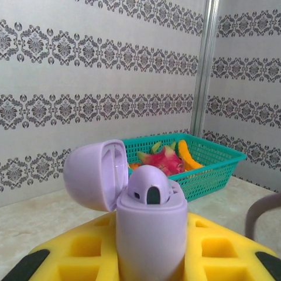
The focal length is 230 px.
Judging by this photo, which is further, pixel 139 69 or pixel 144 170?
pixel 139 69

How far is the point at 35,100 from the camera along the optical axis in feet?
1.64

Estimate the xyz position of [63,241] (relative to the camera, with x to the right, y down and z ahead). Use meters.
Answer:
(-0.022, 0.029, 0.066)

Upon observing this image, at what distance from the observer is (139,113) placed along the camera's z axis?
0.70m

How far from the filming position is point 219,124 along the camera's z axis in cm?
83.6

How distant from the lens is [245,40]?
2.381ft

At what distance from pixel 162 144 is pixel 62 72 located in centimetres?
37.4

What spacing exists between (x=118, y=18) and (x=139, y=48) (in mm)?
98

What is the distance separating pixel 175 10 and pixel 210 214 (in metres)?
0.60

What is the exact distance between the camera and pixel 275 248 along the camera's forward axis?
42.1 cm

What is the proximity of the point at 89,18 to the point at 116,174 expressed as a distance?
0.55 meters

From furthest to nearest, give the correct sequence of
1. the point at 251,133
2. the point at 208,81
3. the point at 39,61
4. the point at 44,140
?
the point at 208,81 > the point at 251,133 > the point at 44,140 > the point at 39,61

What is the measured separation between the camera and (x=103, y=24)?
0.56 metres

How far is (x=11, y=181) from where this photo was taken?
1.658 ft

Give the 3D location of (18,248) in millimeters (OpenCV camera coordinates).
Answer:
(-206, 182, 393)

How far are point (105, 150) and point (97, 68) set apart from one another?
541 millimetres

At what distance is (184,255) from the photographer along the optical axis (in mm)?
61

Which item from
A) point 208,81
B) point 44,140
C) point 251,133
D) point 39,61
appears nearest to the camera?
point 39,61

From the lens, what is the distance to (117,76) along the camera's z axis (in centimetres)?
62.0

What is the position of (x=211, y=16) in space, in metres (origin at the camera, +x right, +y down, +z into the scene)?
(0.244, -0.427, 0.779)

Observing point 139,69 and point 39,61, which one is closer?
point 39,61

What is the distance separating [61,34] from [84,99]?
5.89 inches

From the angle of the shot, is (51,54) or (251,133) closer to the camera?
(51,54)
